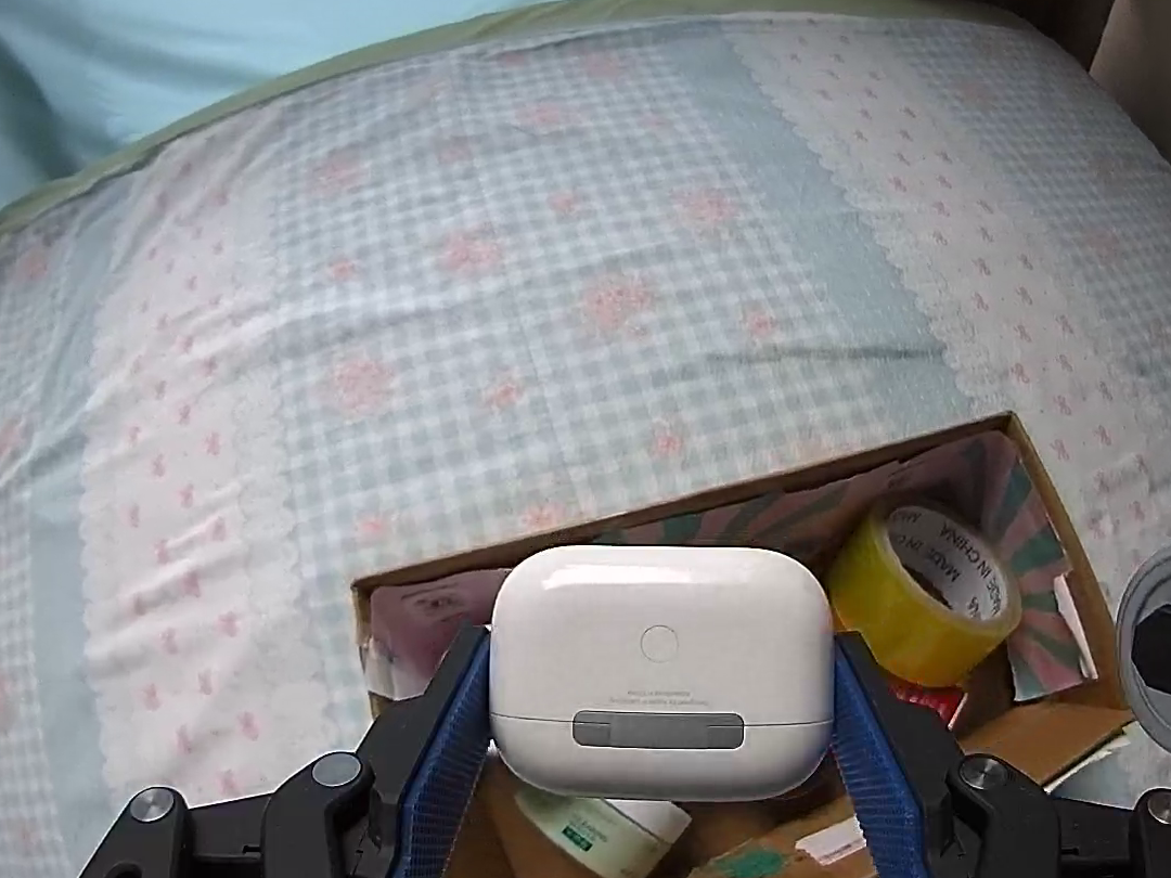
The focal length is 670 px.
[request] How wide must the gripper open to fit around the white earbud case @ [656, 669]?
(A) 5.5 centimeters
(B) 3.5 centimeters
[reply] A
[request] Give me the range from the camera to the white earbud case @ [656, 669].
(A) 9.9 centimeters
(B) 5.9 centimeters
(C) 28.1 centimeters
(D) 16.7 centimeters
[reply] A
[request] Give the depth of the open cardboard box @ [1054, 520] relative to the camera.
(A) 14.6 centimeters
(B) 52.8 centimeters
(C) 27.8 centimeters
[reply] C
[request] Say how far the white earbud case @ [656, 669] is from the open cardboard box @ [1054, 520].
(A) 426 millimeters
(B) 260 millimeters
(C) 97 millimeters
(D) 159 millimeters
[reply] B
